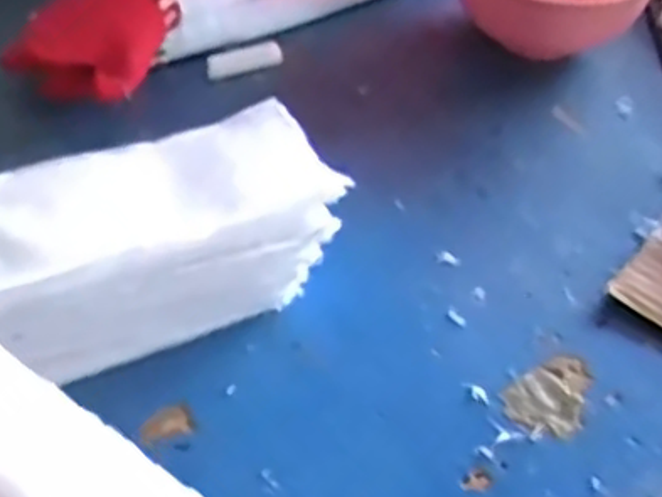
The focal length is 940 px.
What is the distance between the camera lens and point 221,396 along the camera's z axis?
514mm

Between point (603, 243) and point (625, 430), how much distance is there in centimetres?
13.8

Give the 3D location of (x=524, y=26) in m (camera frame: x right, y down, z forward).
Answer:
(0.135, -0.155, 0.684)

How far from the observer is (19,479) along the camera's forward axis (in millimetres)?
233

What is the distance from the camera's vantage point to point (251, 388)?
1.705 ft

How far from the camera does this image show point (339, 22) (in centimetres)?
75.2

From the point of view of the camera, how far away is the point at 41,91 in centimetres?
64.4

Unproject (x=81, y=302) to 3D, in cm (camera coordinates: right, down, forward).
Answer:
(-13.2, 2.9, 48.8)

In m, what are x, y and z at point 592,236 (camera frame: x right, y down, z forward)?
(0.164, -0.006, 0.609)

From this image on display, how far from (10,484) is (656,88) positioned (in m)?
0.593

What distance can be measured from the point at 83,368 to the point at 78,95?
0.216 metres

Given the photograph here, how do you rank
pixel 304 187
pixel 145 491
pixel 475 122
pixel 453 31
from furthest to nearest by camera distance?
pixel 453 31 → pixel 475 122 → pixel 304 187 → pixel 145 491

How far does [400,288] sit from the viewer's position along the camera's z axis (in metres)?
0.569

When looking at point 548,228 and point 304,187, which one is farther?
point 548,228

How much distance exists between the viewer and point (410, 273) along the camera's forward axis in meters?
0.579

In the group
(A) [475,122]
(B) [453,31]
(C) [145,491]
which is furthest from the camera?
(B) [453,31]

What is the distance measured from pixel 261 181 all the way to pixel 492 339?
16.3 cm

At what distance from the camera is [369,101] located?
27.56 inches

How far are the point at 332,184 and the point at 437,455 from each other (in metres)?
0.159

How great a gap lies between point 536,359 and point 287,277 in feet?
0.491

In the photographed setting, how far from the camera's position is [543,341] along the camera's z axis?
1.807 feet

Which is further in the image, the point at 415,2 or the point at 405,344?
the point at 415,2

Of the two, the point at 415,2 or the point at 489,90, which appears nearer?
the point at 489,90
